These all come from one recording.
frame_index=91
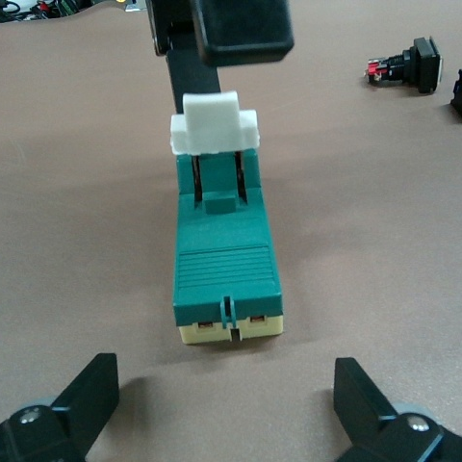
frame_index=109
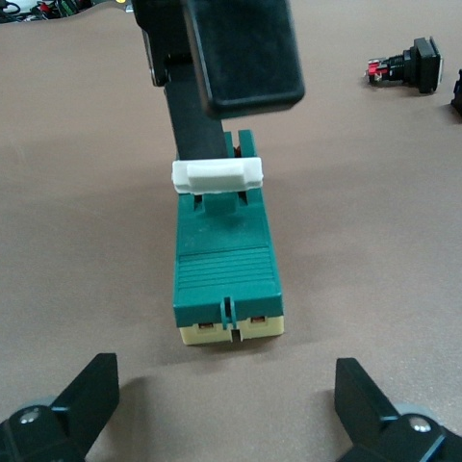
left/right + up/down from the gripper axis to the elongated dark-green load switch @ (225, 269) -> In the wrist camera view, aligning the jaws with the elongated dark-green load switch @ (225, 269) takes a move of 0.0 centimeters to the left and 4.9 centimeters up.
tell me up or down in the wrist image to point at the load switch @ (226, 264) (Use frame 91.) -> In the camera picture, the vertical way to aim at the load switch @ (226, 264) is up.
